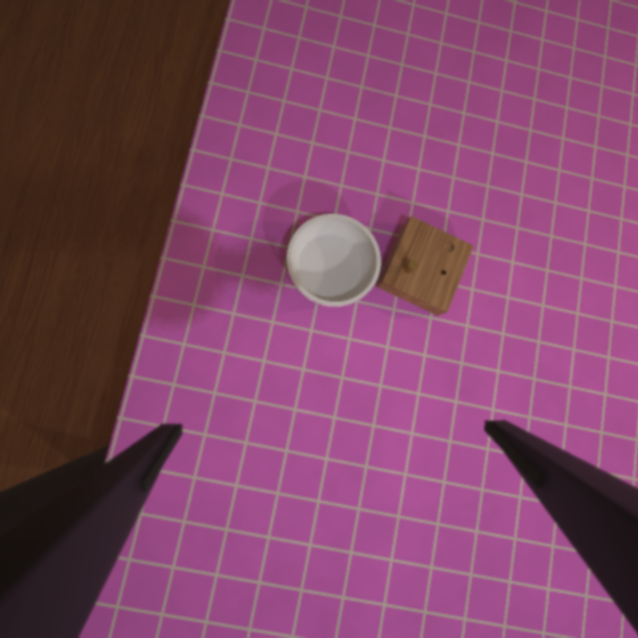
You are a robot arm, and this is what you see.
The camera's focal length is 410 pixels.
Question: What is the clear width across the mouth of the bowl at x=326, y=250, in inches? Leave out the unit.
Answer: 3.6

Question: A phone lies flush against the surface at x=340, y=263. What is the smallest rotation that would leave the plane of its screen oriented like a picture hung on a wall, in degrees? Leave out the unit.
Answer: 90

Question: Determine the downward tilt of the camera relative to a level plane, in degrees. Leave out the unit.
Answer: 80

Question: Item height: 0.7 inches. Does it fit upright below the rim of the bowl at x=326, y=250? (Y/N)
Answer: Y

